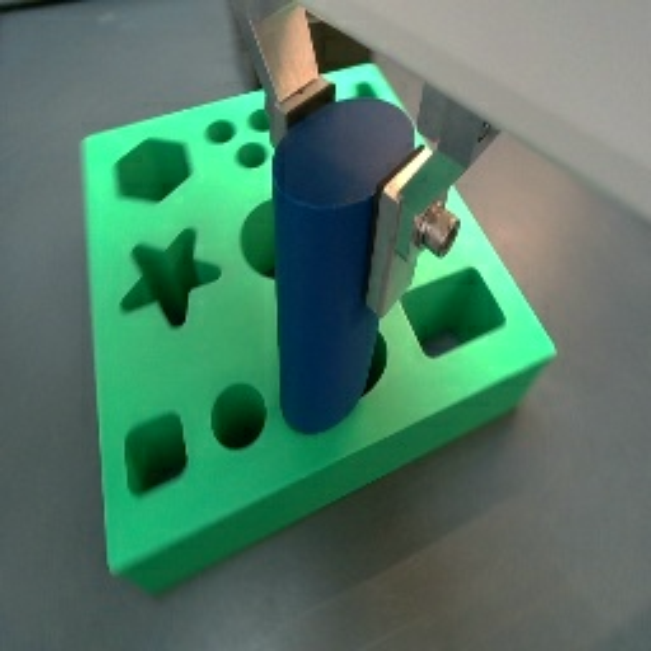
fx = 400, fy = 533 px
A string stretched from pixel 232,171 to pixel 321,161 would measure 16.7 centimeters.
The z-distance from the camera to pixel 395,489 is 22.8 centimeters.
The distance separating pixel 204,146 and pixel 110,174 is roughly 6.4 centimeters.
